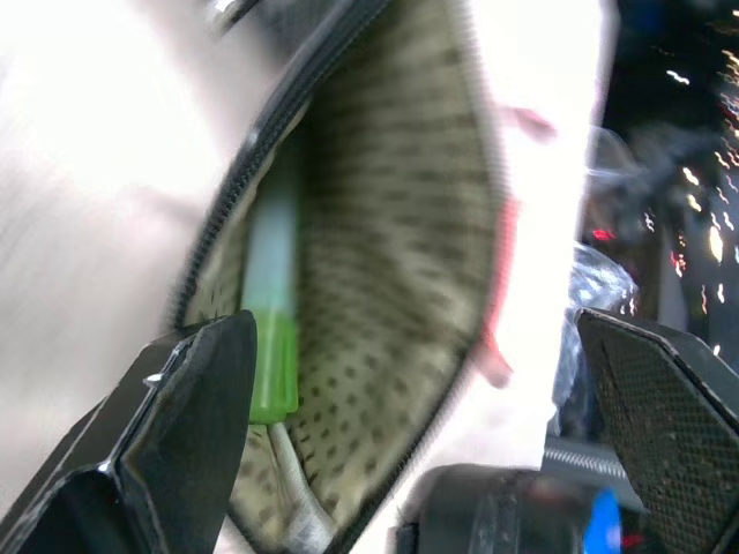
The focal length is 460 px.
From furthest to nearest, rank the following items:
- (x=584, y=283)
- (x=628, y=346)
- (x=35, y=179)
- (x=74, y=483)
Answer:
(x=584, y=283) → (x=35, y=179) → (x=628, y=346) → (x=74, y=483)

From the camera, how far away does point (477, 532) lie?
275mm

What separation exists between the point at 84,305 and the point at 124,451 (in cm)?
12.4

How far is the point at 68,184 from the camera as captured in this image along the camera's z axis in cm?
15.5

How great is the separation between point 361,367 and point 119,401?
0.10 metres

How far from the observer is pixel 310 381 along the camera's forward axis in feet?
0.53

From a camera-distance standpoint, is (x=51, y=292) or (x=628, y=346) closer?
(x=628, y=346)

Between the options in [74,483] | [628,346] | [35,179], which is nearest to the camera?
[74,483]

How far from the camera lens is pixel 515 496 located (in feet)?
0.95

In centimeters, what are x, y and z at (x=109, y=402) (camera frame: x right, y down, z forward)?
(-3.5, 1.7, 6.1)

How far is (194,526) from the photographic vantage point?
0.07m

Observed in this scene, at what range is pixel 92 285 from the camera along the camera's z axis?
0.527ft

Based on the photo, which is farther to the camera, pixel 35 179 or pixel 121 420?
pixel 35 179

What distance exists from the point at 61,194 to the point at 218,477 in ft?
0.42

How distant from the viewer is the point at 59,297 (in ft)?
0.50

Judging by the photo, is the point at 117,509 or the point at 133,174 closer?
the point at 117,509

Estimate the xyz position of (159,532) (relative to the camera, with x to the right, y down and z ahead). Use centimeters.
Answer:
(-2.7, 3.4, 5.9)

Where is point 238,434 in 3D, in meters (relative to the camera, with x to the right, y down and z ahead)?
(-0.024, 0.030, 0.087)

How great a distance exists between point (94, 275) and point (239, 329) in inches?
3.98

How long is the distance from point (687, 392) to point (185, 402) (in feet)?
0.24

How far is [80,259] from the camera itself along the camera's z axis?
15.8cm

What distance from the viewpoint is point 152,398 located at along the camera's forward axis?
61mm

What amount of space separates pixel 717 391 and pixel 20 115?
19.2cm
